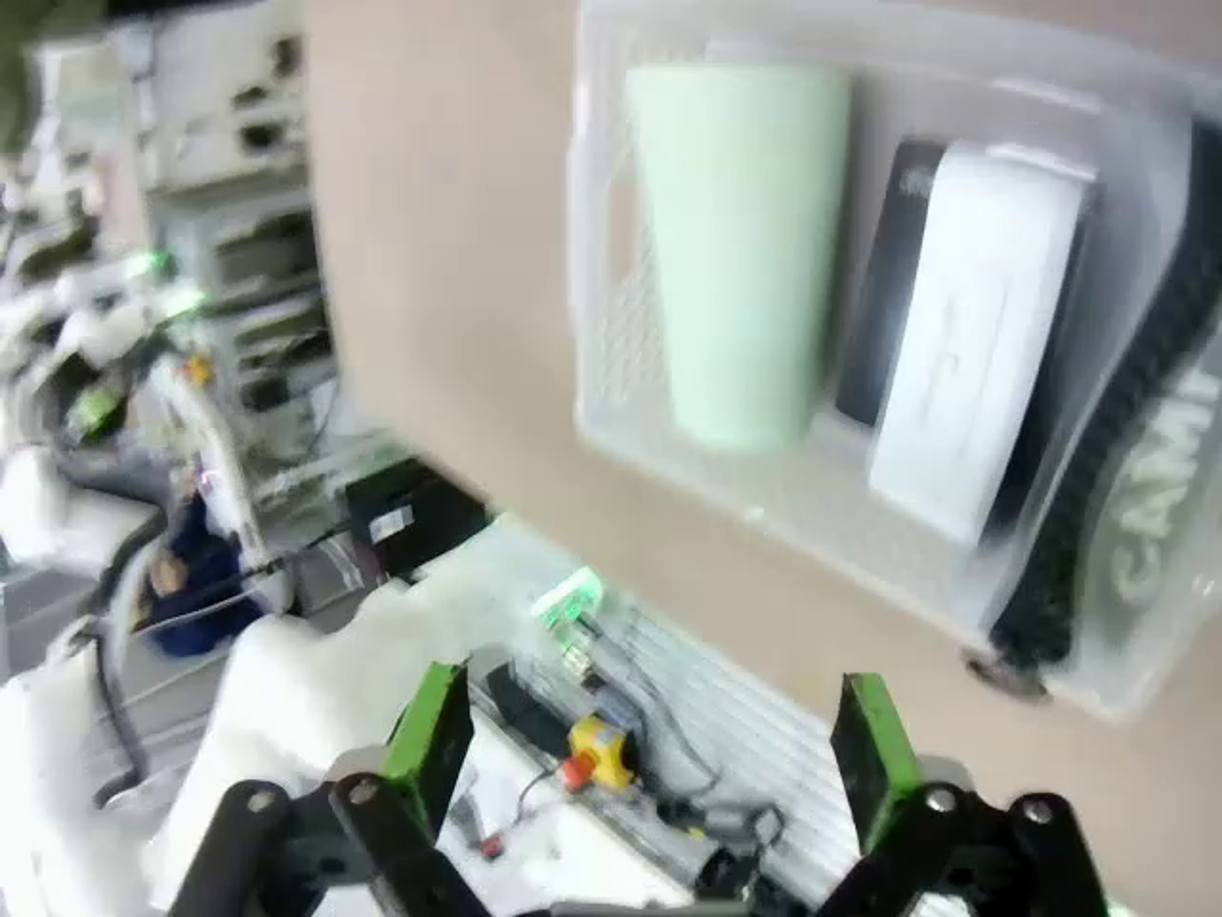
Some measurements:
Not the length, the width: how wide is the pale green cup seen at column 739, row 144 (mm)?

Best guess: 73 millimetres.

